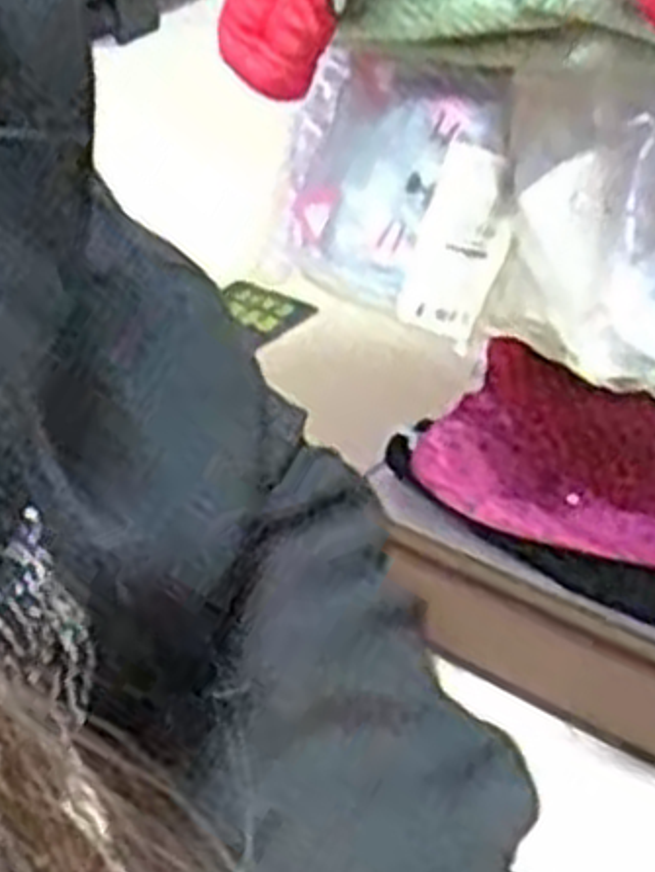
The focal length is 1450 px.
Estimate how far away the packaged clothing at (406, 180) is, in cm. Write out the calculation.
Opposite edges: (398, 57), (398, 322)
Actual span ≈ 16.4 cm
Span in pixels = 322 - 57 = 265 px
Distance from the camera = focal length * actual span / span in pixels = 1450 * 16.4 / 265 = 89.7 cm
